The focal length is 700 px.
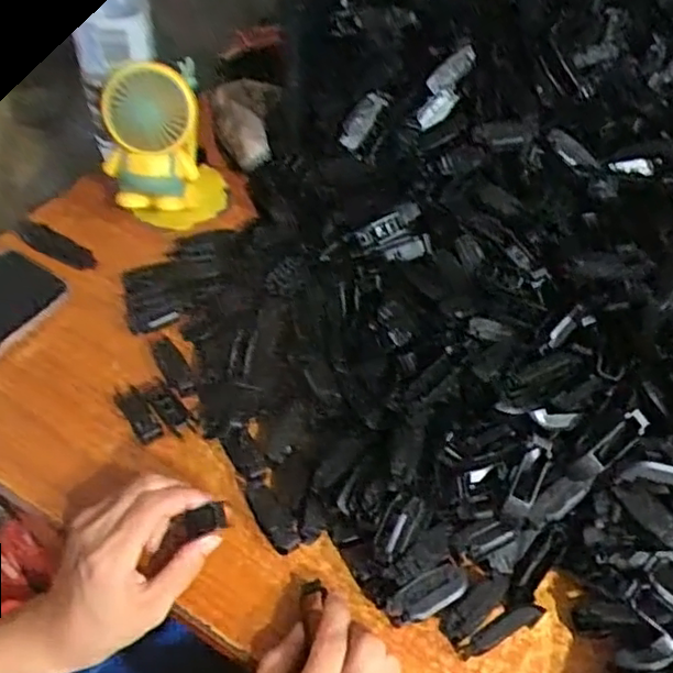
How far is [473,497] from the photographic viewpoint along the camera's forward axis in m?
0.427

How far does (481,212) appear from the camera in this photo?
1.695 feet

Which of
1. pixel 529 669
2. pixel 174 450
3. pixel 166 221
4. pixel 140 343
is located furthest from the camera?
pixel 166 221

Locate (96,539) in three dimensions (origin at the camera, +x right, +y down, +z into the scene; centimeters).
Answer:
(-13.4, 11.3, 38.9)

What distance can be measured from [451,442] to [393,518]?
2.27 inches

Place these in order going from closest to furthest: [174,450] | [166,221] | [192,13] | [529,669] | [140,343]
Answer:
[529,669] < [174,450] < [140,343] < [166,221] < [192,13]

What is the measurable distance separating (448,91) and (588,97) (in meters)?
0.111

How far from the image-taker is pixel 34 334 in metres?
0.530

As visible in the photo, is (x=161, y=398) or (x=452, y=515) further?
(x=161, y=398)

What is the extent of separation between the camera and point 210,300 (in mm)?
543

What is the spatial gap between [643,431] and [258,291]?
288 millimetres

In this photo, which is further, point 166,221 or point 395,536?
point 166,221

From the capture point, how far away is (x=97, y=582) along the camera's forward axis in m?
0.389

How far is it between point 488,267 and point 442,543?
192mm

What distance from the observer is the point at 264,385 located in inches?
19.60

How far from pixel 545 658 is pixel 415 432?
151 millimetres

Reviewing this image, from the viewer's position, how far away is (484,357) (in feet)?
1.490

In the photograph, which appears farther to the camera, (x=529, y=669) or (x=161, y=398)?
(x=161, y=398)

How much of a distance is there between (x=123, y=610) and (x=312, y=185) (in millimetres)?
364

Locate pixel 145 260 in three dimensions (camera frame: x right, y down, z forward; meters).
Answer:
(-0.159, -0.064, 0.584)

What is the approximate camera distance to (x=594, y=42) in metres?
0.572

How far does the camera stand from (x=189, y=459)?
0.478 m

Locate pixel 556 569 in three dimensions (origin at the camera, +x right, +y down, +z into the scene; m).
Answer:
(0.135, 0.143, 0.429)
